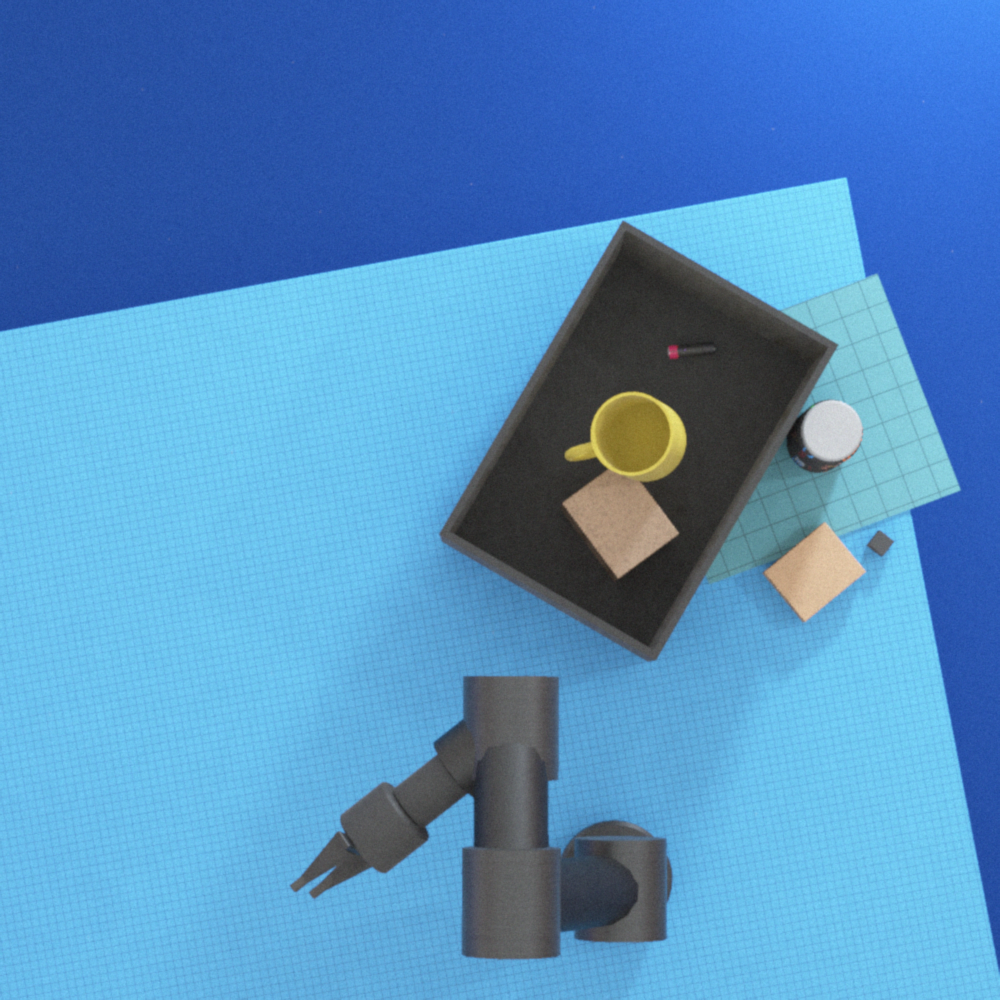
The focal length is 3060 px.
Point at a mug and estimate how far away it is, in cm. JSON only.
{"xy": [634, 437], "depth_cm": 323.8}
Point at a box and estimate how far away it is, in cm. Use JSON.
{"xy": [618, 522], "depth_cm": 324.0}
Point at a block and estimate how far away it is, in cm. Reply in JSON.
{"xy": [880, 543], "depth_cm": 332.4}
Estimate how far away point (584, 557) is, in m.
3.337
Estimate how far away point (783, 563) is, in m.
3.314
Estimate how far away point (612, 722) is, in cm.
333.2
